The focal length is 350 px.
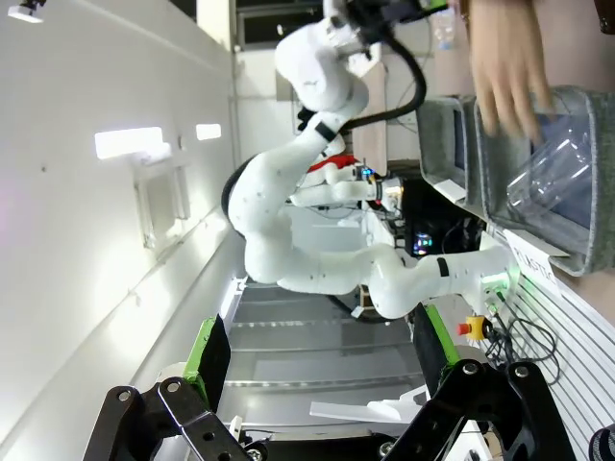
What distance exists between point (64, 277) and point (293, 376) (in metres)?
2.867

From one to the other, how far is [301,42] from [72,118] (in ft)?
6.570

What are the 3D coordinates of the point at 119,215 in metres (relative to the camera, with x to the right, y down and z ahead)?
(-1.414, -0.162, 2.389)

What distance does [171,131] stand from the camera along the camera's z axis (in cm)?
337.7

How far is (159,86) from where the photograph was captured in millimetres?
3094

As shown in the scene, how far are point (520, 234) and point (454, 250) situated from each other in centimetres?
226.3

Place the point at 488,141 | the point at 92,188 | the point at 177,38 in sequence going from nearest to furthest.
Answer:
the point at 488,141, the point at 92,188, the point at 177,38

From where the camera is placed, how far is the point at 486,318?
937 millimetres

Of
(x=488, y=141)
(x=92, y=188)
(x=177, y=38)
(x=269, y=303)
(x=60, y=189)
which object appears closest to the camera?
(x=488, y=141)

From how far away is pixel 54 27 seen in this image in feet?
4.921

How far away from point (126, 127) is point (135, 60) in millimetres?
687

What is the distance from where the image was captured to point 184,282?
3406 millimetres

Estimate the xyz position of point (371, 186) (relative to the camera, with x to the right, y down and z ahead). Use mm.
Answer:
(377, -296, 2031)

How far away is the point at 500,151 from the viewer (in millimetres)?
544

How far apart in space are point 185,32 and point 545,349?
4.678 m

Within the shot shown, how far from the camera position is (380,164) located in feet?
6.932

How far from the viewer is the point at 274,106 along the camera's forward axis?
5.809m

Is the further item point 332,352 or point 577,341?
point 332,352

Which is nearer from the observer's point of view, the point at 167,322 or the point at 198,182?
the point at 167,322

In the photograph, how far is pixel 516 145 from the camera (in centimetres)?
53.1

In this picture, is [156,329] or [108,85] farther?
[156,329]

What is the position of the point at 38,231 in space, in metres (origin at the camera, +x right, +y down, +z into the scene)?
(-1.477, -0.028, 1.534)

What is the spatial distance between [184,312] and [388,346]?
2.634m
